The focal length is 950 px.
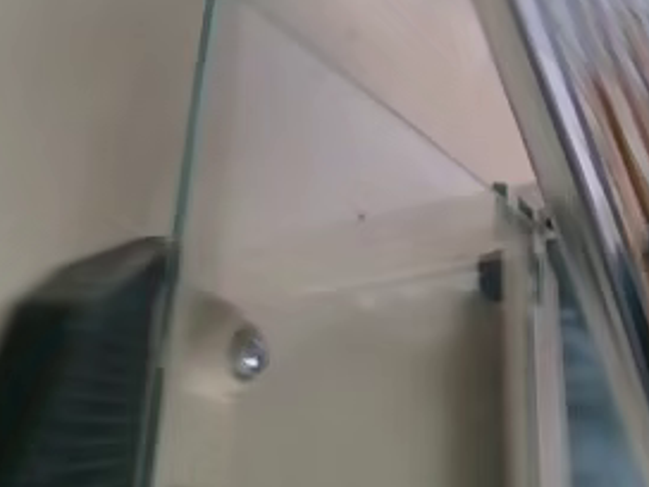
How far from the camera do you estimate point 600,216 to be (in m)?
0.09

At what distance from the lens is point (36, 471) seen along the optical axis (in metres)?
0.07

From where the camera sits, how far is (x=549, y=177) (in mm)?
97

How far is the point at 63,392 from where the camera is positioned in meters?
0.07

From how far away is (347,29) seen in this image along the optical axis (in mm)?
333

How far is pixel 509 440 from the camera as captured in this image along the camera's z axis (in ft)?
0.91

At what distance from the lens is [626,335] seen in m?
0.09

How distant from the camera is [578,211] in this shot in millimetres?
94

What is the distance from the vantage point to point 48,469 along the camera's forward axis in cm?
7.0
